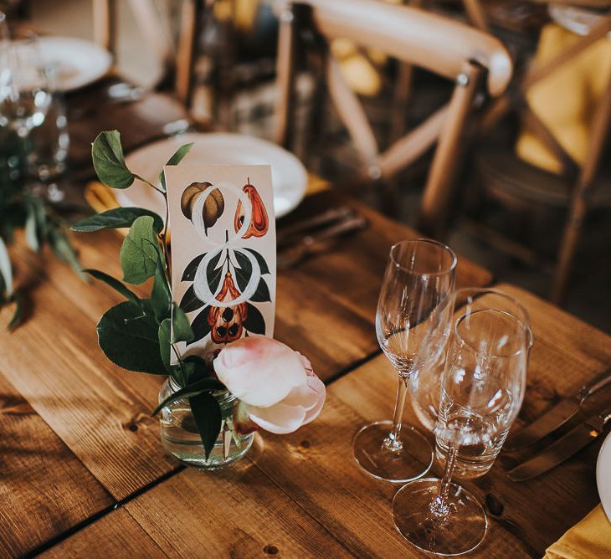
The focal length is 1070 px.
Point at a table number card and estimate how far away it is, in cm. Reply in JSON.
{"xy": [222, 252], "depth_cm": 86.7}
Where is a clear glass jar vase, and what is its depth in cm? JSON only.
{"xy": [190, 437], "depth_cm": 90.7}
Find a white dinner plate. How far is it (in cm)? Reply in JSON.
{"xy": [216, 156], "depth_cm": 136.3}
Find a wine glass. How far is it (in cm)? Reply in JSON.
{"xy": [468, 425], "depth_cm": 88.7}
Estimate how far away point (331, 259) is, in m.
1.22
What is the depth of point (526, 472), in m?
0.93
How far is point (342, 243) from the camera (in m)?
1.25
